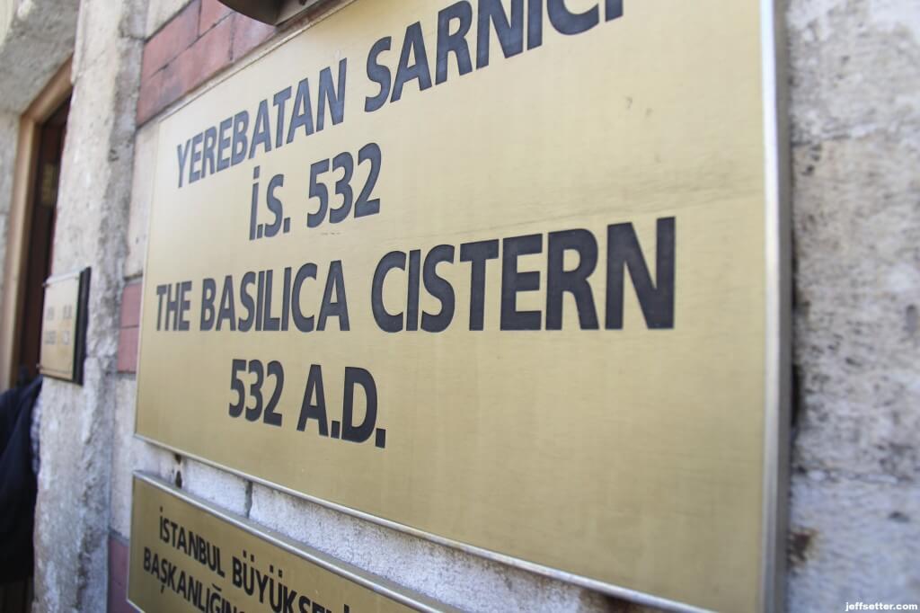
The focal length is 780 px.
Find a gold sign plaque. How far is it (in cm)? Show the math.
Position in the image: (65, 326)
Opposite edges: (60, 378), (70, 273)
Size in the image = √((70 − 60)² + (378 − 273)²) = 105 px
True size ≈ 30.0 cm
Distance from the camera = focal length × true size / size in the image = 780 × 30.0 / 105 = 222.9 cm
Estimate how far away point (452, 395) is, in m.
1.217
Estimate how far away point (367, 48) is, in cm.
141.5
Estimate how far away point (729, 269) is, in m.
0.994
